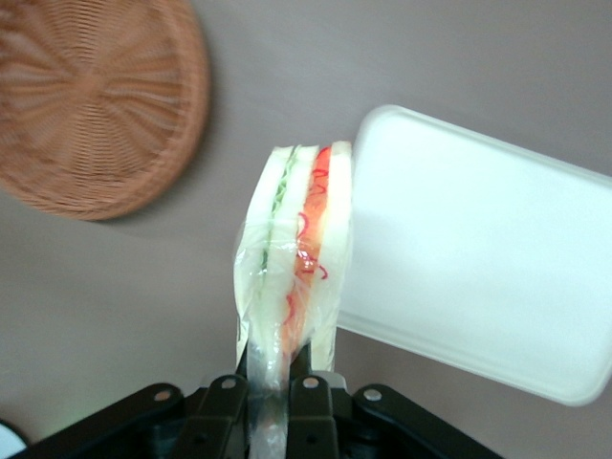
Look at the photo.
What distance is the surface at (515, 278) from the camera at (cm)? Leave out the unit.

43.7

The surface at (226, 40) — depth (cm)? Leave out the unit.

41.2

Guess how far the surface at (188, 198) is from the lens. Report lengths in cm. Leave out the unit.

44.9

So how far away from us is the surface at (198, 183) in this picture (cm)? Leave out the unit.

44.4

Depth to the surface at (578, 324), please. Report lengths in cm. Leave out the unit.

44.2

What's the range from the camera to the surface at (40, 203) (cm)? Leave out the unit.

40.8

Any idea how far the surface at (40, 203) is from the surface at (515, 278) (cm)? Leave out the unit.

55.1

What's the range from the camera to the surface at (474, 206) (cm)? Leave out the unit.

42.6

